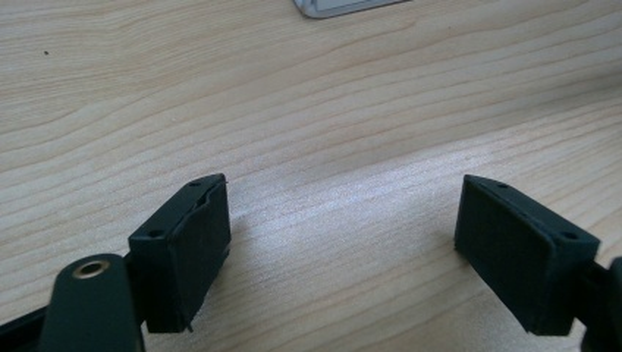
Give me the range from the camera to the point at (34,267). Give it in centimetres.
Answer:
10.0 cm
Checking: how far is the point at (361,261) from my camera right now? Give it in centimetres.
Answer:
10.2 cm
Depth of the point at (50,121) from the viewer? Give it in centimetres.
Answer:
12.9 cm
does the camera sit more than 8 cm from the point at (147,143)
Answer:
yes
Quick one: depth of the point at (157,119)? Give it in centimetres.
Answer:
12.9 cm
